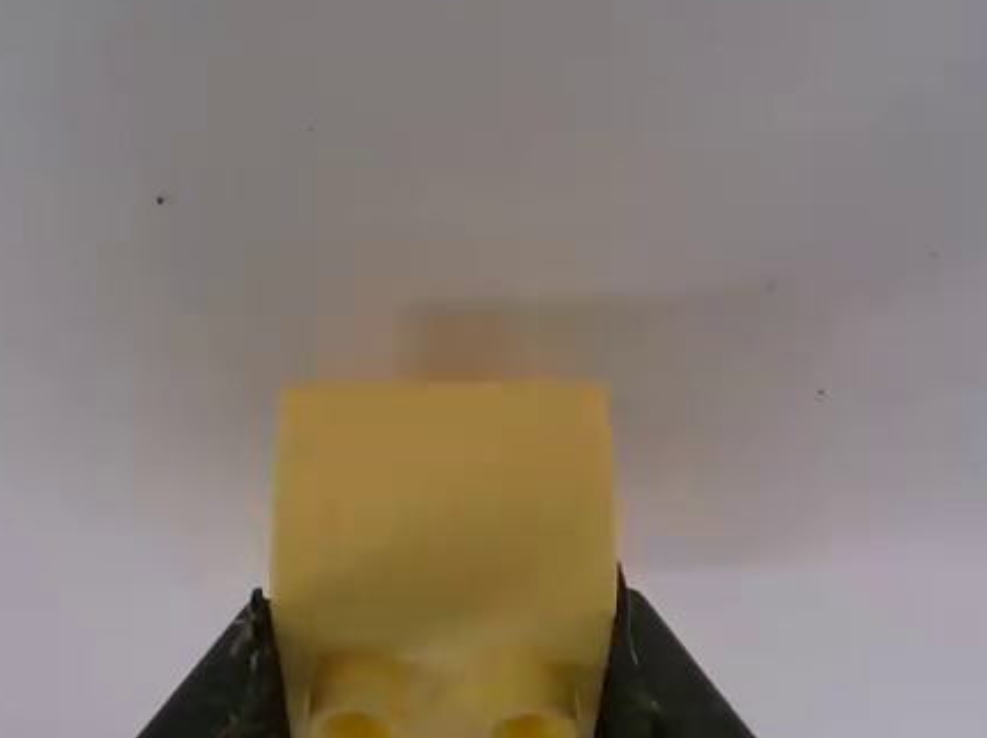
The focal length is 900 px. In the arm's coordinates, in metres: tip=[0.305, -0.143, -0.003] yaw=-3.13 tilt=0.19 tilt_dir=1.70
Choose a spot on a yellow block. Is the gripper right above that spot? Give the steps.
Yellow block: pixel (445, 523)
Spot straight below the gripper: (415, 649)
Offset right in the picture ≈ 0.003 m
Offset up in the picture ≈ 0.019 m
Picture right, in the arm's axes = (cos(yaw), sin(yaw)) = (cos(-3.13), sin(-3.13)) = (-1.000, -0.012)
Picture up, in the arm's axes = (-sin(yaw), cos(yaw)) = (0.012, -1.000)
Move = offset right × picture right + offset up × picture up = 0.003 × (-1.000, -0.012) + 0.019 × (0.012, -1.000) = (-0.003, -0.019) m
New position = tip + move = (0.305, -0.143) + (-0.003, -0.019) = (0.302, -0.162) m
Length of the move = √((-0.003)² + (-0.019)²) = 0.019 m
Lined up (within 0.02 m)? 0.019 < 0.02, so yes
